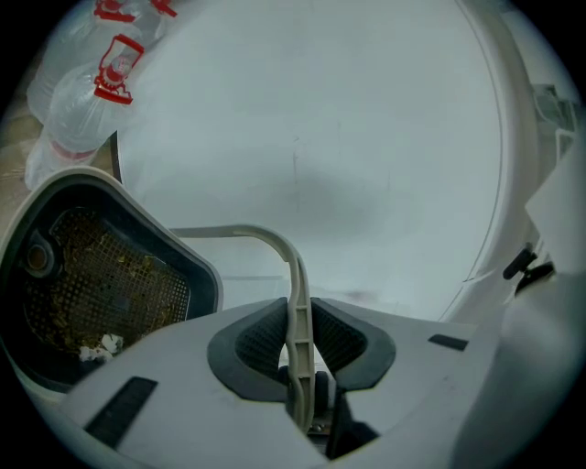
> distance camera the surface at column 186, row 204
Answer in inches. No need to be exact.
15 inches
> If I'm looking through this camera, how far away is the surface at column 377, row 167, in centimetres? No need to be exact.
34 centimetres
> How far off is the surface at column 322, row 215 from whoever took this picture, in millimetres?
393 millimetres
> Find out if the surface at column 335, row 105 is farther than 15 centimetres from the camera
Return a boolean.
true
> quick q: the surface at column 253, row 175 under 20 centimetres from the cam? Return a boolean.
false
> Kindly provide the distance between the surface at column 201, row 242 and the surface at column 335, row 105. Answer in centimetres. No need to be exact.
59 centimetres
